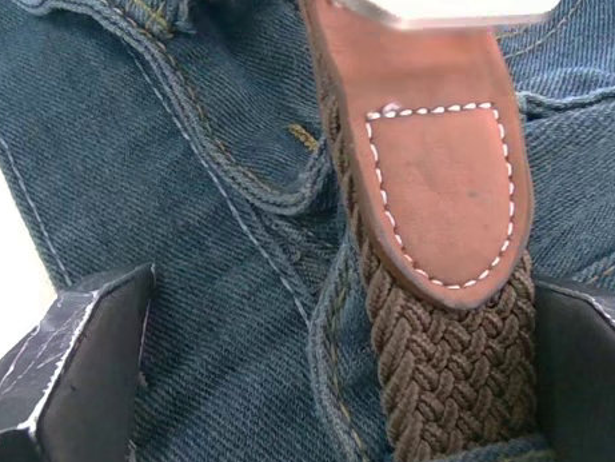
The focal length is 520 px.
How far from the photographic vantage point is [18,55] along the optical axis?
129mm

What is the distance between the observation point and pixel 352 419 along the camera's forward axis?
90mm

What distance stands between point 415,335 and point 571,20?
3.88 inches

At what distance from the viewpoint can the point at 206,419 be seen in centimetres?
9.3

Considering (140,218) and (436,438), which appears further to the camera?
(140,218)

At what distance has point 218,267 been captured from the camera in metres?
0.10

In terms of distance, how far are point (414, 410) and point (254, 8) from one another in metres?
0.09

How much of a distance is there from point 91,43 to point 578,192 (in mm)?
117

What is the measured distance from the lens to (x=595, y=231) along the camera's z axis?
10.4cm

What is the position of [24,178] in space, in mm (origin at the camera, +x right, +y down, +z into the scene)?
(-63, -12, 113)

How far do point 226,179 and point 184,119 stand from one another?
1.7 cm

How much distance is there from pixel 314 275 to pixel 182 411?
0.114 feet

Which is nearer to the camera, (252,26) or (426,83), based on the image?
(426,83)

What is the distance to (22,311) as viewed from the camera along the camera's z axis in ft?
0.34

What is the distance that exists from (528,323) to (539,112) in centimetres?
4.6

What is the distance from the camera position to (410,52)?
8.8cm

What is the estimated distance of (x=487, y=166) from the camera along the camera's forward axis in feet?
0.28

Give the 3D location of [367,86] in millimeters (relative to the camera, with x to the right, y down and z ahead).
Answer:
(10, -24, 86)

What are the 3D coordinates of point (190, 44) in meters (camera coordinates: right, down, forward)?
(-0.027, -0.042, 0.118)

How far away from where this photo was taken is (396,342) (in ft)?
0.27

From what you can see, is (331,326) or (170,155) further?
(170,155)
